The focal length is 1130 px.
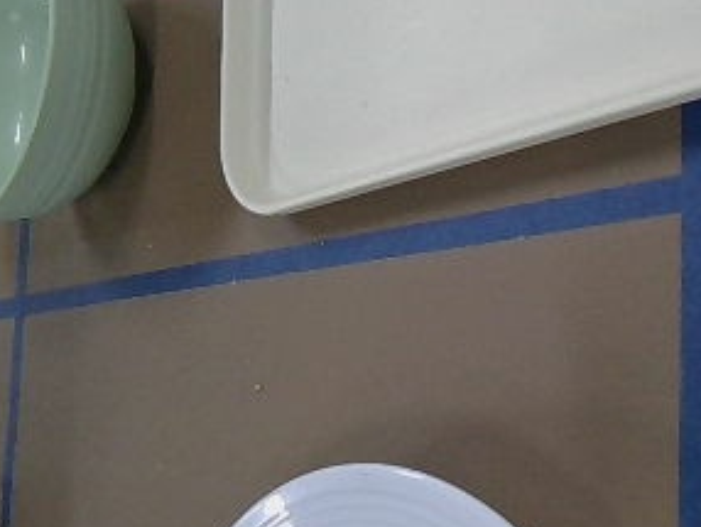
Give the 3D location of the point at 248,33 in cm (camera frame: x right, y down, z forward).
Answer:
(-3.8, -8.6, 44.2)

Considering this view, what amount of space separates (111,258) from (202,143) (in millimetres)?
81

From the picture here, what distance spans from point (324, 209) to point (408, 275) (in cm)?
5.3

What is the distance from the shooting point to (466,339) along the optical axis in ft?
1.125

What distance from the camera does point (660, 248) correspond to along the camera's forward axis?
11.50 inches

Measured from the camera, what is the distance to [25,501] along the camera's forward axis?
55.8cm

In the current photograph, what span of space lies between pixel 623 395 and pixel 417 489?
0.200 ft

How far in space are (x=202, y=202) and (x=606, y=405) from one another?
223mm

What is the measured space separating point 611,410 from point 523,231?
62 mm

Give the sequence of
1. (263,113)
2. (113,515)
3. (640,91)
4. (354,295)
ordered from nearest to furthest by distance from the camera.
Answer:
(640,91)
(354,295)
(263,113)
(113,515)

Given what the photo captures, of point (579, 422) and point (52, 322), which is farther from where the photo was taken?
point (52, 322)

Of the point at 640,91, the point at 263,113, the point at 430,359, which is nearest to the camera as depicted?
the point at 640,91

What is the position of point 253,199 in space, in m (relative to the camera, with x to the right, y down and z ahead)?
(-0.035, -0.023, 0.419)

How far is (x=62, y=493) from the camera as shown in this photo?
531 mm

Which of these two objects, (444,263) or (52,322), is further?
(52,322)

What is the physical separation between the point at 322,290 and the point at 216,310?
0.215 ft

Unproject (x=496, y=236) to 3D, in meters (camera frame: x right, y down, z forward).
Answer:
(0.044, -0.008, 0.339)

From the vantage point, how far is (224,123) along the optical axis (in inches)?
17.06

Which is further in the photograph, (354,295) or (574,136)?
(354,295)

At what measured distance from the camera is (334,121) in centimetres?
40.2

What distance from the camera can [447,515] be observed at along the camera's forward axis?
0.293m

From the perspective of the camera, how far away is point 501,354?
33.1 centimetres

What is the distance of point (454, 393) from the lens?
345 millimetres
